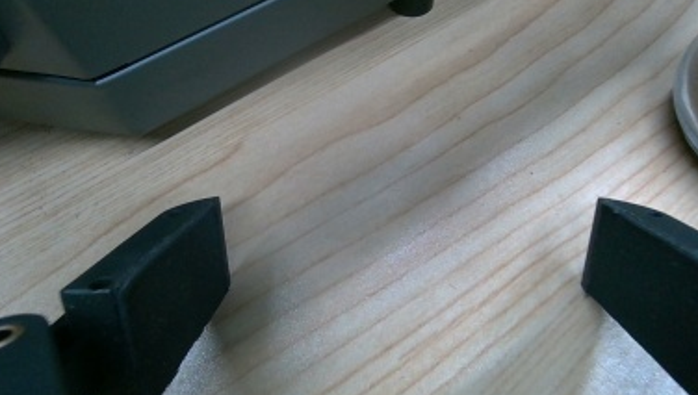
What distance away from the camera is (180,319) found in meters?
0.08

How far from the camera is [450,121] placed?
17.9 centimetres

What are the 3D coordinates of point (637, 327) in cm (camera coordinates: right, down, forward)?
(6.4, 2.9, 8.7)

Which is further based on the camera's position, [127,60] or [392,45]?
[392,45]

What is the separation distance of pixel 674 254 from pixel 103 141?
203 millimetres

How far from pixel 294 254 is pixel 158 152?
7.7 cm

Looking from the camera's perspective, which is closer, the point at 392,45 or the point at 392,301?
the point at 392,301

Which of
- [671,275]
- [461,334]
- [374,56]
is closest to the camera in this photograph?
[671,275]

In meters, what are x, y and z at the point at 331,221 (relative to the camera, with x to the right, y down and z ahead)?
(-0.007, 0.009, 0.159)

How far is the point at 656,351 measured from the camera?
0.270ft

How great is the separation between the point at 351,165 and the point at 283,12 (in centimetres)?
6.8

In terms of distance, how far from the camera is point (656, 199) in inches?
6.22

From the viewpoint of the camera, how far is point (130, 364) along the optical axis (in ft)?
0.23

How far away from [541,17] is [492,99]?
67mm

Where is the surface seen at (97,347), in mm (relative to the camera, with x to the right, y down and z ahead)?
(-43, 26, 70)

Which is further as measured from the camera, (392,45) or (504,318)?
(392,45)

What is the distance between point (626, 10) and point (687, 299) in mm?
204

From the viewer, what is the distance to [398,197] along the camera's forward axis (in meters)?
0.16

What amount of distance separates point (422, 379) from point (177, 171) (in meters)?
0.12

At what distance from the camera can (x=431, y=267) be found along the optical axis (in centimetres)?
14.8

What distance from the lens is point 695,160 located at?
0.17 metres

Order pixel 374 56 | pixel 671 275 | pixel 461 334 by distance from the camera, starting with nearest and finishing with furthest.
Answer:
pixel 671 275
pixel 461 334
pixel 374 56

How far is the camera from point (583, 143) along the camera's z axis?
17.2cm
